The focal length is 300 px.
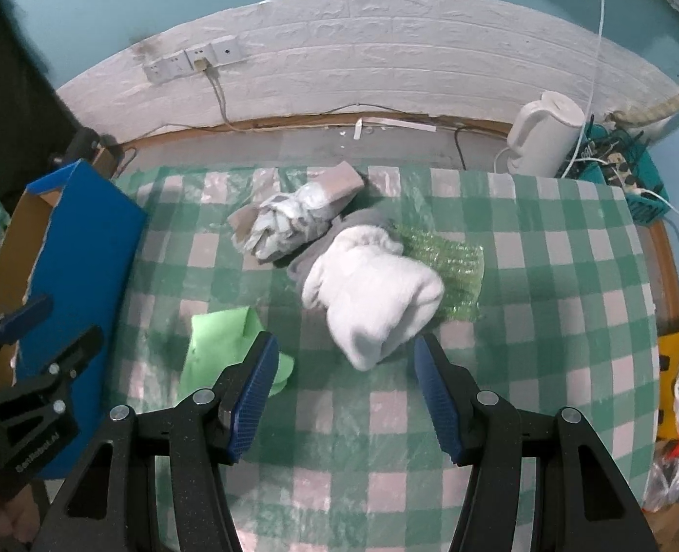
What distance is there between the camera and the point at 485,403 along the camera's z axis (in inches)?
2.83

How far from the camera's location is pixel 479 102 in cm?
66.6

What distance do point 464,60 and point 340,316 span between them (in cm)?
72.6

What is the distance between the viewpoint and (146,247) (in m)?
0.277

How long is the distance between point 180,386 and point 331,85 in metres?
0.779

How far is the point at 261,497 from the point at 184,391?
0.114 meters

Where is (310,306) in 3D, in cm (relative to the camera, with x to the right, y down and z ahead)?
(-2.3, 2.4, 23.4)

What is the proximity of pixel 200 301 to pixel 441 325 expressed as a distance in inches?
8.70

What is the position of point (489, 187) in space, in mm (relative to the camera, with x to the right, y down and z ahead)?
(147, -87, 261)

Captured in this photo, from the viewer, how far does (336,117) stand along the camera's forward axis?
799 mm

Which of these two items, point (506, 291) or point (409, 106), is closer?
point (506, 291)

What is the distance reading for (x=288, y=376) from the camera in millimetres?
230

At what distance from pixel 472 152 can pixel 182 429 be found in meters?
0.881

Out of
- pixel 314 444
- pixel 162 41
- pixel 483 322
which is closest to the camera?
pixel 314 444

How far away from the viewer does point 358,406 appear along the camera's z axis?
0.230m

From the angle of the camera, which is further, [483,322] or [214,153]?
[214,153]

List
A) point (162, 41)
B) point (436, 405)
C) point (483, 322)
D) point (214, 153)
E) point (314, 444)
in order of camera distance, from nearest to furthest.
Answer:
1. point (436, 405)
2. point (314, 444)
3. point (483, 322)
4. point (162, 41)
5. point (214, 153)

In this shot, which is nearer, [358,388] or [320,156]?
[358,388]

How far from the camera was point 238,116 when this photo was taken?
2.697ft

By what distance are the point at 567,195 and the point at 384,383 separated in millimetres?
272

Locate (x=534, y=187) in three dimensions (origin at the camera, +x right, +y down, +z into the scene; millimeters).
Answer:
(202, -91, 255)

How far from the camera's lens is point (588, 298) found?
0.223m

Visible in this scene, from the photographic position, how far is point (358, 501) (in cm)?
19.3
